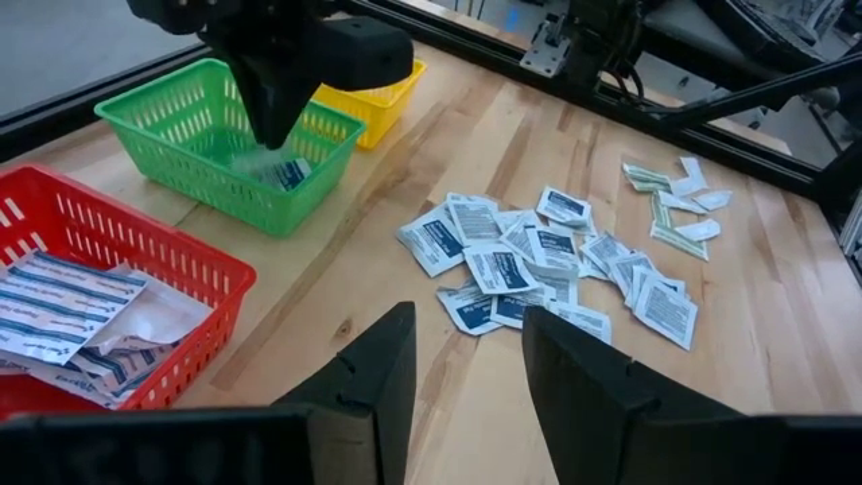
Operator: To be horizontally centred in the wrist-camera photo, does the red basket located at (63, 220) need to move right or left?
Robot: right
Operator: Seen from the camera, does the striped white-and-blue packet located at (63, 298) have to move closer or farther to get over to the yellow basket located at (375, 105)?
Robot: farther
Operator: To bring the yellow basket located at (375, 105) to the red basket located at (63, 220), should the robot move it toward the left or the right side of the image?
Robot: left
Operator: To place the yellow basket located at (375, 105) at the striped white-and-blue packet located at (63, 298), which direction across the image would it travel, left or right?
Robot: left
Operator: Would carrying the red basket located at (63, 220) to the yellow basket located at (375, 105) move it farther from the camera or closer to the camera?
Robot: farther
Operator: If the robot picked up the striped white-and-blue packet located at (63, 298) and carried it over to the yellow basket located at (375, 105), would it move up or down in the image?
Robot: up
